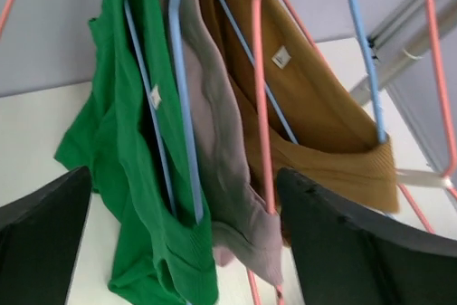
**Question:** How far must the jaws travel forward to reach the level of the green cloth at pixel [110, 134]? A rough figure will do.
**Answer:** approximately 24 cm

**Question:** Could you tell me how far to the left or right the green cloth is from the fingers? A rough figure will do.
**Answer:** 12 cm to the left

